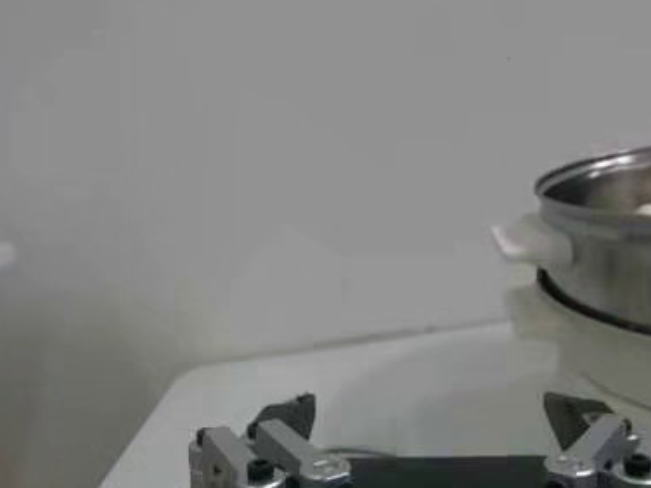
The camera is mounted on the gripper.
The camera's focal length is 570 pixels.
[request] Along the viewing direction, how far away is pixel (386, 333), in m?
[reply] Approx. 0.744 m
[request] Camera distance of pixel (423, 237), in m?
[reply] Approx. 0.708 m
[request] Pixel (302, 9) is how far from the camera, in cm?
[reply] Approx. 65.0 cm
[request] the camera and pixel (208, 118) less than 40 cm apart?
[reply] Nope
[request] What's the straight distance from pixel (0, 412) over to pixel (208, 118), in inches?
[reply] Approx. 19.6 in
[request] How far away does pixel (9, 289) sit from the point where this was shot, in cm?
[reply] Approx. 77.0 cm
